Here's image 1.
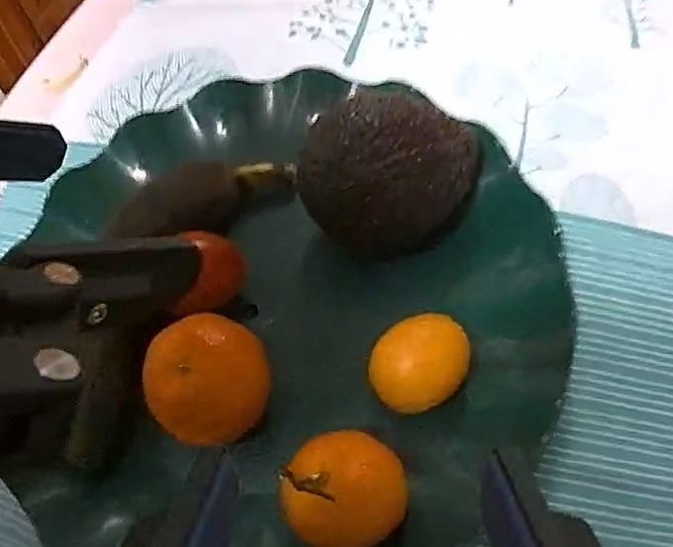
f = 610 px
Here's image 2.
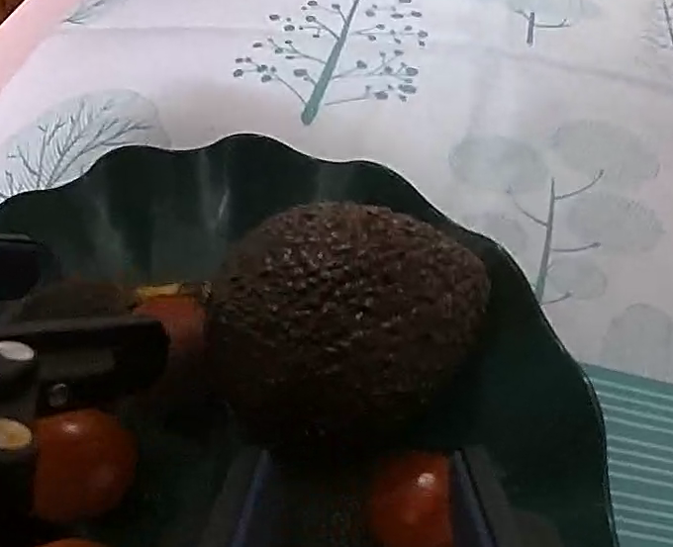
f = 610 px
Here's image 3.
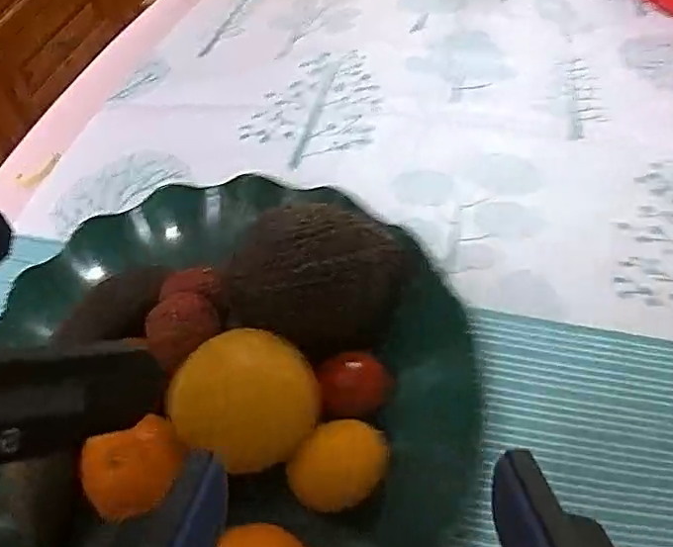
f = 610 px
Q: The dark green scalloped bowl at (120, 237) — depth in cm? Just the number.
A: 30.1
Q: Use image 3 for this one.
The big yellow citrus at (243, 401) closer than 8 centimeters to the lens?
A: No
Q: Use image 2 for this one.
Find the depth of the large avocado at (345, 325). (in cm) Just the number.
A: 12.8
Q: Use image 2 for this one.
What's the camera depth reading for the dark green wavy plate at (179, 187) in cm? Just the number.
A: 19.9
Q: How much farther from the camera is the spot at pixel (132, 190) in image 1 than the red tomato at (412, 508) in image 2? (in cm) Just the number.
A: 14.3
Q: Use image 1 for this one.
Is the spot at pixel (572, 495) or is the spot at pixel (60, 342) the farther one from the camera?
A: spot at pixel (572, 495)
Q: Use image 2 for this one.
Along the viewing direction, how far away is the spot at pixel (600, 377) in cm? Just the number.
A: 17.0
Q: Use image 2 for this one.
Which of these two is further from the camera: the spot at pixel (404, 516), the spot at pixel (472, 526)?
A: spot at pixel (404, 516)
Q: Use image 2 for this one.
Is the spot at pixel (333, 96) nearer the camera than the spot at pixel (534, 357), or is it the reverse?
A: spot at pixel (534, 357)
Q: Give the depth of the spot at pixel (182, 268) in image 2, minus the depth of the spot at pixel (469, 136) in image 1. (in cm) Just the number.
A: -3.4
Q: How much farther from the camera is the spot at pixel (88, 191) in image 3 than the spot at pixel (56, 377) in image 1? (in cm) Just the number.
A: 28.3
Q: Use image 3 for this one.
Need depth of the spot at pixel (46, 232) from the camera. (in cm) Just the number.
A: 34.5
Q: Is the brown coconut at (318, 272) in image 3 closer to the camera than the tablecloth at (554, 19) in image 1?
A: Yes
